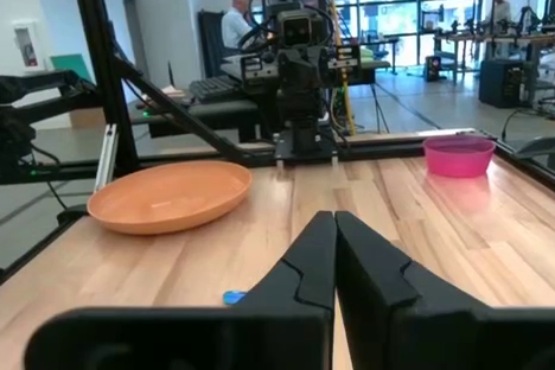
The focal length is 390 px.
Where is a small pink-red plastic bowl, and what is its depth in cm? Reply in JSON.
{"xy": [459, 155], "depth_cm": 63.8}
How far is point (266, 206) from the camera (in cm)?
58.7
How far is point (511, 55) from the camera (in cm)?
472.3
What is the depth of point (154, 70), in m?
5.735
